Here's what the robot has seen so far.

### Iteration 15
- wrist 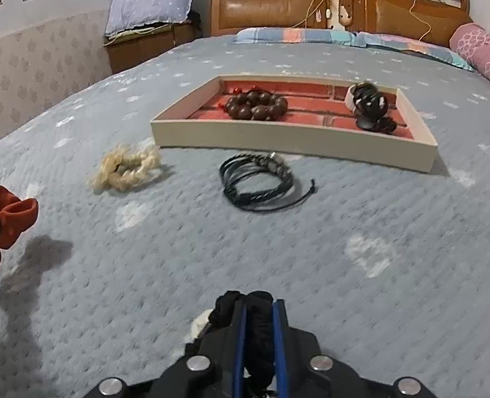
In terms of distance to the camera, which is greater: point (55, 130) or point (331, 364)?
Point (55, 130).

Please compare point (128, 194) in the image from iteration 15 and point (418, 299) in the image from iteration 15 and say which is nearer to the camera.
Point (418, 299) in the image from iteration 15.

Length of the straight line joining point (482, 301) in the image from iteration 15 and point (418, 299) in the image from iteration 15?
Approx. 0.054 m.


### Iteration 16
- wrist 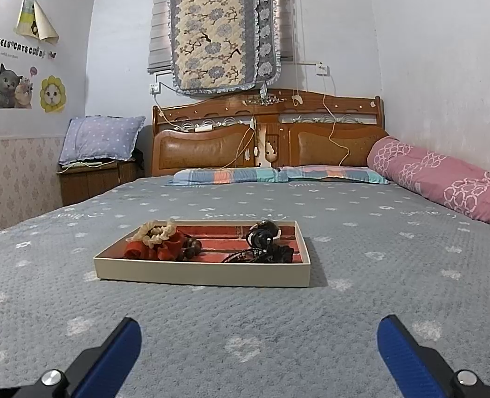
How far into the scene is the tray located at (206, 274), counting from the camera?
Approx. 0.380 m.

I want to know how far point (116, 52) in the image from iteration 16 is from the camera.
Approx. 2.162 m.

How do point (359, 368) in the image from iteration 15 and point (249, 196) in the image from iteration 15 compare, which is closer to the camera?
Point (359, 368) in the image from iteration 15.

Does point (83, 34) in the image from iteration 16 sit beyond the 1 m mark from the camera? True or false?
True.

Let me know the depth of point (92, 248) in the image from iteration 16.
Approx. 0.552 m.

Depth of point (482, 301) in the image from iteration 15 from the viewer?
Approx. 0.136 m.

